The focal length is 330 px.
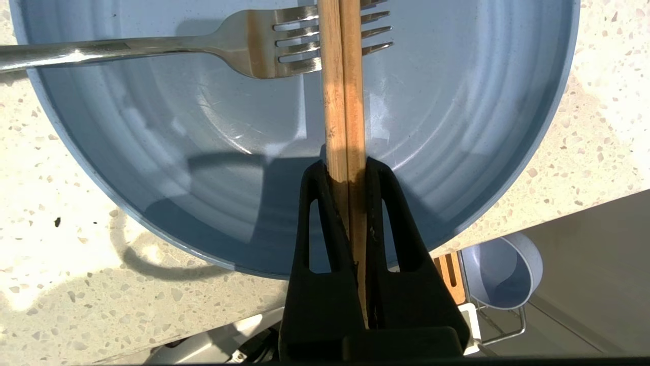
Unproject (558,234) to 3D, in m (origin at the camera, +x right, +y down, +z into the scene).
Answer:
(0.355, 0.070, 0.486)

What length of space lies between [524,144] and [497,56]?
4.1 centimetres

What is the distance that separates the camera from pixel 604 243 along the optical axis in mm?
413

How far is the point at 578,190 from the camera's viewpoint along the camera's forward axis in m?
0.17

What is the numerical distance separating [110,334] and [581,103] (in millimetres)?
261

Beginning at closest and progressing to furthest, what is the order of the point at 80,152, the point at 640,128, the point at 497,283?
the point at 80,152 < the point at 640,128 < the point at 497,283

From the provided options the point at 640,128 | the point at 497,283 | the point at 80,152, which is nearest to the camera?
the point at 80,152

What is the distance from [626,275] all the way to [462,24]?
0.44 metres

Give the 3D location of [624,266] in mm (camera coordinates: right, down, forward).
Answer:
(373, 97, 396)

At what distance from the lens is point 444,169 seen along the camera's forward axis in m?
0.15

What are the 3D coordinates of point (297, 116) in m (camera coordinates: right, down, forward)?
(-0.012, -0.032, 0.146)

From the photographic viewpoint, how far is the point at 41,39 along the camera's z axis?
121 millimetres

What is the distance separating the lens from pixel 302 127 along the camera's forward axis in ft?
0.48

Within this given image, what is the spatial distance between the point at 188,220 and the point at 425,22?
13.3 cm

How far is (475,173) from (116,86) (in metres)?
0.15

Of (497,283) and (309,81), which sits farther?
(497,283)

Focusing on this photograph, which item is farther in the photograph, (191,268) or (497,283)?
(497,283)

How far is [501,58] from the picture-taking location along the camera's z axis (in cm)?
13.9

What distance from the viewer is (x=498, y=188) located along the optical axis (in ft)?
0.42

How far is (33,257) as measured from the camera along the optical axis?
5.73 inches

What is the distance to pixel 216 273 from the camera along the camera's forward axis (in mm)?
156

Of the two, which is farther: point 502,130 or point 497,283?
point 497,283

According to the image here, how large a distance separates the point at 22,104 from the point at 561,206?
263mm
